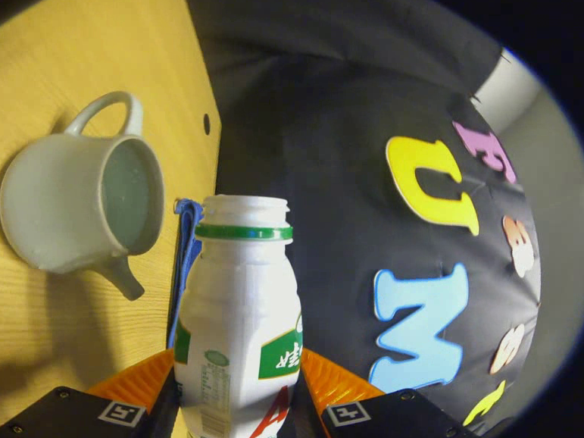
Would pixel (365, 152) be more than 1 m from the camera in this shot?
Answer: No
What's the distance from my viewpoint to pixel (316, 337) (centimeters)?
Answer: 42.8
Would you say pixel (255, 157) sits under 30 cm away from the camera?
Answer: No
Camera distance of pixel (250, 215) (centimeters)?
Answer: 8.3
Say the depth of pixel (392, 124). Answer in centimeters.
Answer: 63.9
